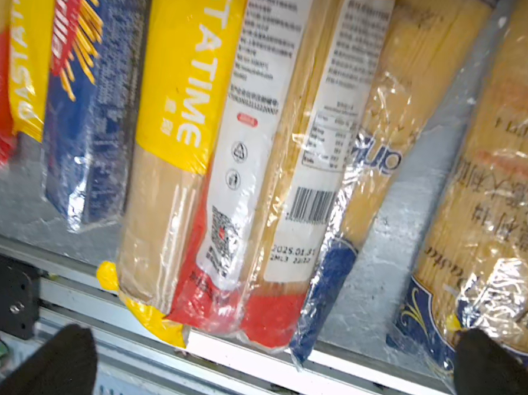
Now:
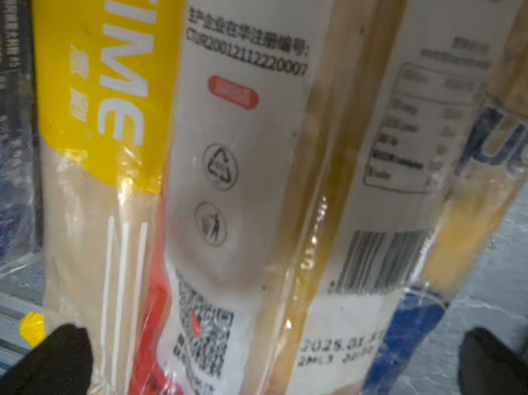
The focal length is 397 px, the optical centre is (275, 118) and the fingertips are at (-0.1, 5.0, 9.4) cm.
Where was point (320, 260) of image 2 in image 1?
[282, 200]
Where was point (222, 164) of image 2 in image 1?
[240, 151]
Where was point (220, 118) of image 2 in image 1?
[240, 131]
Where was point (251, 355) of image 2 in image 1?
[247, 249]
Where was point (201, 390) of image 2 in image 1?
[221, 269]
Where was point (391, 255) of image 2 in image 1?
[316, 203]
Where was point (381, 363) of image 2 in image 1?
[320, 285]
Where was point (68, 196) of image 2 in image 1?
[152, 176]
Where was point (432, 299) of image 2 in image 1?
[346, 244]
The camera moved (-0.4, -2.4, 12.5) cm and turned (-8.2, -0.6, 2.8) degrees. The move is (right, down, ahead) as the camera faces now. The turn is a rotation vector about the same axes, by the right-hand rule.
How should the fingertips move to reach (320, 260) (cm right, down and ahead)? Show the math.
Same point in image 1: (282, 200)
Lens distortion: small
Corrected for the turn = (282, 200) rotated by (8.2, 0.6, -2.8) degrees = (289, 142)
Disparity in y = 142 - 260 = -118 px
Pixels from centre = 142 - 118 = 24 px
Depth = (focal length * move down - pixels from centre * move ahead) / disparity = (397 * (-2.4) - 24 * 12.5) / (-118) = (-952.8 - 300) / (-118) = -1252.8 / (-118) = 10.6 cm
Right of the camera ~ 1.2 cm
Down from the camera ~ 3.6 cm
From the fingertips = (right, down, depth) - fingertips = (1.2, 3.6, 10.6) - (-0.1, 5.0, 9.4) = (1.3, -1.4, 1.2) cm
If I closed now, would that point be between the fingertips? no
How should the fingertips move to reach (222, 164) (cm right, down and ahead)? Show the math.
Same point in image 1: (240, 151)
Lens distortion: small
Corrected for the turn = (240, 151) rotated by (8.2, 0.6, -2.8) degrees = (245, 96)
Disparity in y = 96 - 164 = -68 px
Pixels from centre = 96 - 118 = -22 px
Depth = (focal length * move down - pixels from centre * move ahead) / disparity = (397 * (-2.4) - (-22) * 12.5) / (-68) = (-952.8 - (-275)) / (-68) = -677.8 / (-68) = 10.0 cm
Right of the camera = (x - centre x) * depth / focal length = (222 - 275) * 10.0 / 397 = -1.3 cm
Down from the camera = (y - centre y) * depth / focal length = (164 - 118) * 10.0 / 397 = 1.2 cm
From the fingertips = (right, down, depth) - fingertips = (-1.3, 1.2, 10.0) - (-0.1, 5.0, 9.4) = (-1.2, -3.8, 0.6) cm
If I closed now, would that point be between the fingertips? no
